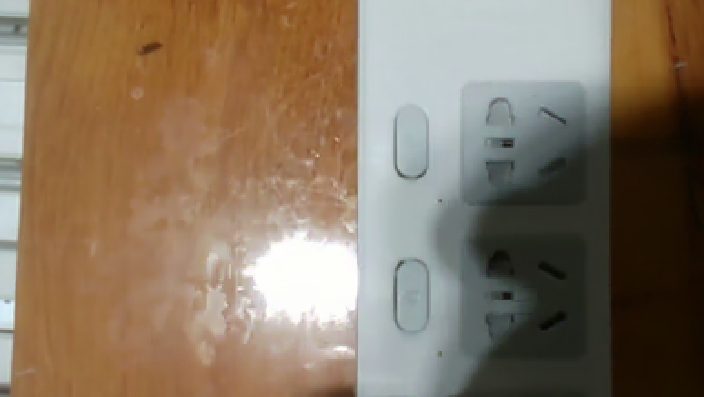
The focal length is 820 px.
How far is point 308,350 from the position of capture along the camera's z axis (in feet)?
0.835

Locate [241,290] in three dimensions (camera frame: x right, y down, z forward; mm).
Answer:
(-35, 29, 257)

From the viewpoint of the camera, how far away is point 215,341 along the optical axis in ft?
0.839

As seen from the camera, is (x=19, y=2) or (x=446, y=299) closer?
(x=446, y=299)

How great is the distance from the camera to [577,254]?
22.3cm

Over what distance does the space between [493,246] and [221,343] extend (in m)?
0.092

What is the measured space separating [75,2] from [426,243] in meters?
0.137

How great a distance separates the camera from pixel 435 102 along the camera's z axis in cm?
22.7

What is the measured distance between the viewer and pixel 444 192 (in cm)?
22.6

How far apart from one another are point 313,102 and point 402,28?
44mm

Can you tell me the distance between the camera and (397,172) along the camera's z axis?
8.87 inches

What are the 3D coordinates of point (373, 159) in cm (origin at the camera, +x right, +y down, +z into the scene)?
(0.6, -1.1, 22.7)

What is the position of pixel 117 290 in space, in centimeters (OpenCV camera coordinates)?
(-7.4, 2.9, 25.8)

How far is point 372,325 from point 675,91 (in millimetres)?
122

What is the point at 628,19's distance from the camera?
10.22 inches

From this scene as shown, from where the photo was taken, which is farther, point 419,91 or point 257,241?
point 257,241

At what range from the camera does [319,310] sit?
0.255 metres

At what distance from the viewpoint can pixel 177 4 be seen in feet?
0.867

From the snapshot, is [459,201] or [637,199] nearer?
[459,201]

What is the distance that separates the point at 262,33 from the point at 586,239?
0.118 meters

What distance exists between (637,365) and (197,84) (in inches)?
6.40
